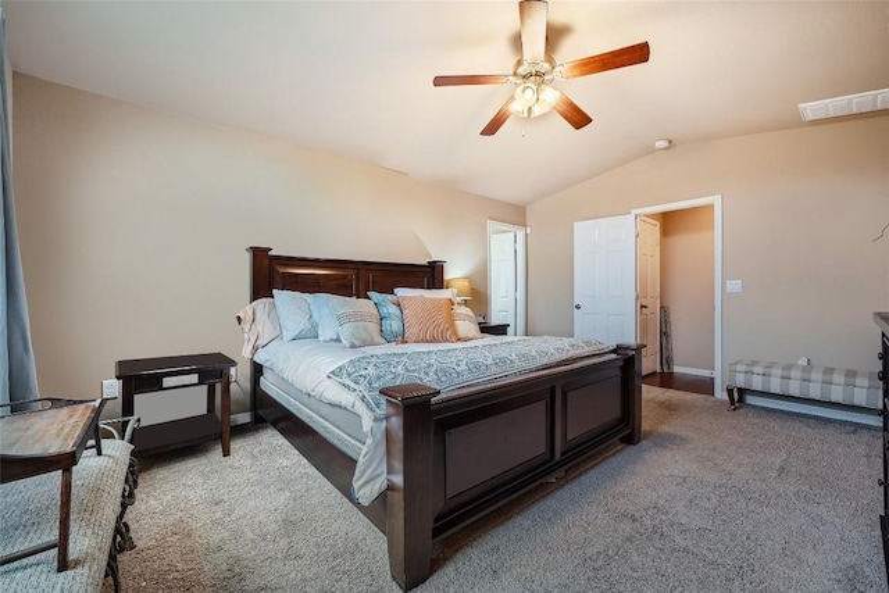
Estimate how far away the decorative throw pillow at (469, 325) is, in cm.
325.4
